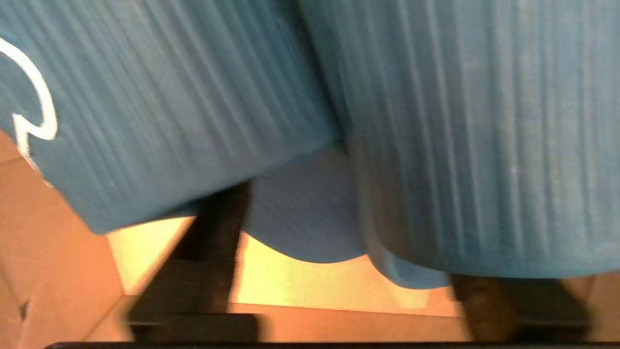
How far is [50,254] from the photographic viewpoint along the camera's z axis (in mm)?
223

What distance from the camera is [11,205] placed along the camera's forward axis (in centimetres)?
19.6

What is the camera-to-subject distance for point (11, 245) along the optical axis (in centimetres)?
20.3

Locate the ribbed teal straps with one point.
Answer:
(436, 135)

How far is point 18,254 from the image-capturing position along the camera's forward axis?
20.8cm

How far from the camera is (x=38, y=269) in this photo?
0.723 ft
